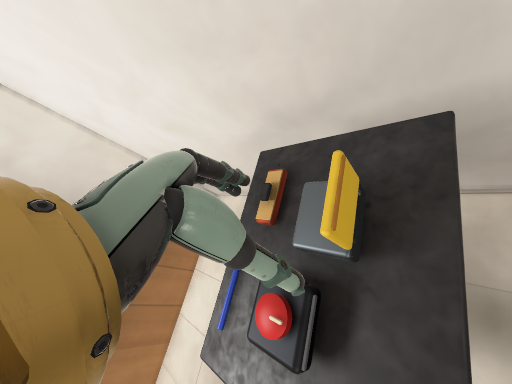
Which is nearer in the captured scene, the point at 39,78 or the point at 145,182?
the point at 145,182

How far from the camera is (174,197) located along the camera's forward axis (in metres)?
0.074

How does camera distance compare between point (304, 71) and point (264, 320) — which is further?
point (304, 71)

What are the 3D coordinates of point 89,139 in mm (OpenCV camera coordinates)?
(-1372, -433, 1595)

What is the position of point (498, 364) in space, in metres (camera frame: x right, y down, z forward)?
(0.941, 0.670, 0.751)

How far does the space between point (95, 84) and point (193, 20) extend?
2.554 feet

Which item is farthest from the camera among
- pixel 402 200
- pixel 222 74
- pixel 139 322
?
pixel 139 322

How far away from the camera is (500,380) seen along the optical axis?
0.735m

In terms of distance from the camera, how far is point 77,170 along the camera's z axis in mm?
1538

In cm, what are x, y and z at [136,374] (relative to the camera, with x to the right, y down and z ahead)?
(-108.0, 164.9, 174.9)

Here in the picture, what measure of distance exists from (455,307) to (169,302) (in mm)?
2282

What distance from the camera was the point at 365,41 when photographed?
0.518m

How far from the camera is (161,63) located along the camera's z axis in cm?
76.8

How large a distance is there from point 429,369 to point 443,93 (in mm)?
719

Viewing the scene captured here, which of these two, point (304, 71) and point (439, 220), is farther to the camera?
point (304, 71)

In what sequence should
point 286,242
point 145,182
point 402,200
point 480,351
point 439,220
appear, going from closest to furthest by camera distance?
point 145,182, point 439,220, point 402,200, point 286,242, point 480,351

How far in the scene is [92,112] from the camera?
4.305 feet

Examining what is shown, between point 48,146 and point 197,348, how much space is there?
2015 mm

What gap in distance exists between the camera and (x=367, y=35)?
0.505 metres

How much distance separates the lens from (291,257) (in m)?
0.440

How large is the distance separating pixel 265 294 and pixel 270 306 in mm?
26

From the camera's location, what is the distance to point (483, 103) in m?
0.587

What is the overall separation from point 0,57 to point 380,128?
1.801 meters
